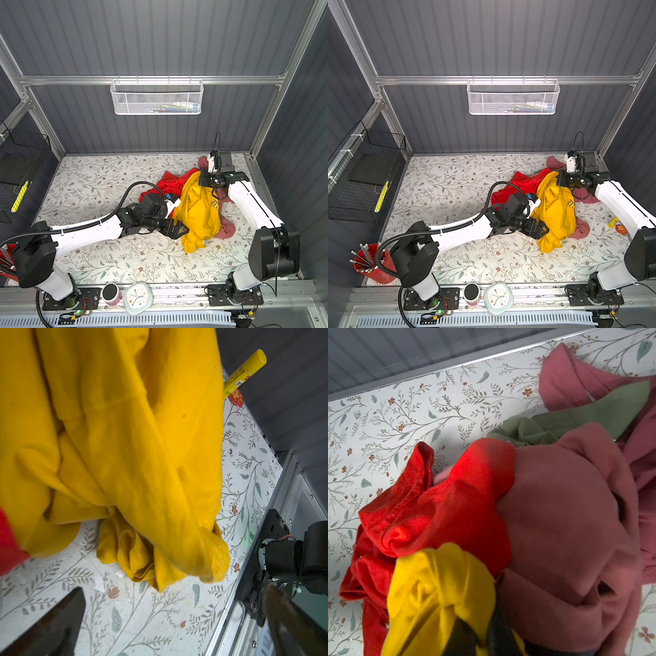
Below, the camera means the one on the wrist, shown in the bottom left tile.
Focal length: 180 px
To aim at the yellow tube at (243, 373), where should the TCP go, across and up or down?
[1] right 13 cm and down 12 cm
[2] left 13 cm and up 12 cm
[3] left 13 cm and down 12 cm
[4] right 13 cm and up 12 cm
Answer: 4
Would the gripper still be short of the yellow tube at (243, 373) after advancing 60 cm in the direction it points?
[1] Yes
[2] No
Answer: 2
